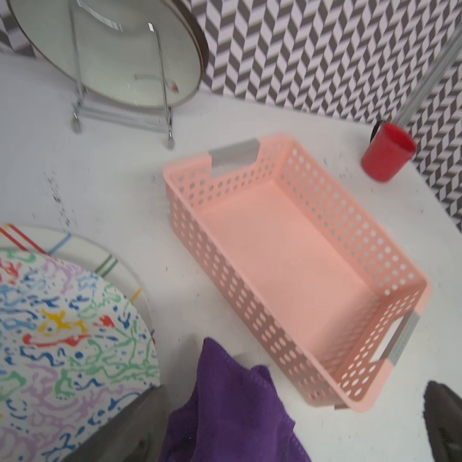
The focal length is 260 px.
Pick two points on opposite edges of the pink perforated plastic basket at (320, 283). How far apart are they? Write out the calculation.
Physical size ≈ 30.0 cm
Edges: (215, 151), (392, 370)
Apparent size = √((392 − 215)² + (370 − 151)²) = 282 px
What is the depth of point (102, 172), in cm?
34.2
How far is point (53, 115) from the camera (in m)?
0.363
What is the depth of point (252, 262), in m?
0.350
